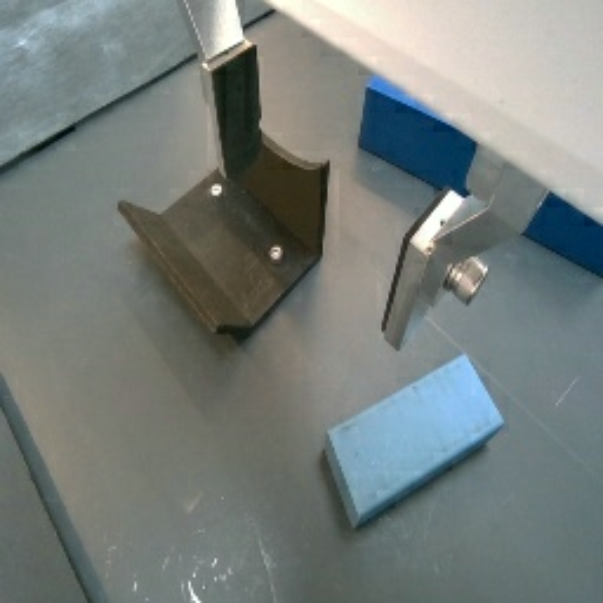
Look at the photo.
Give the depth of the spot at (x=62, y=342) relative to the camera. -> Approximately 0.267 meters
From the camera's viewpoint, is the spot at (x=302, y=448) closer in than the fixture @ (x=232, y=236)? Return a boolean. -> True
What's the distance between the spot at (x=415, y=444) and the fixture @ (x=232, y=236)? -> Approximately 0.183 meters
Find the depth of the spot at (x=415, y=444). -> Approximately 0.211 meters
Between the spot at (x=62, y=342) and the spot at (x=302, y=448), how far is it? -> Approximately 0.184 meters
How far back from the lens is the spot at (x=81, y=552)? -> Approximately 0.208 meters
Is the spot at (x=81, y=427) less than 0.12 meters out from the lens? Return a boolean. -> False
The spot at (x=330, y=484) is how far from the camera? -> Approximately 0.226 meters
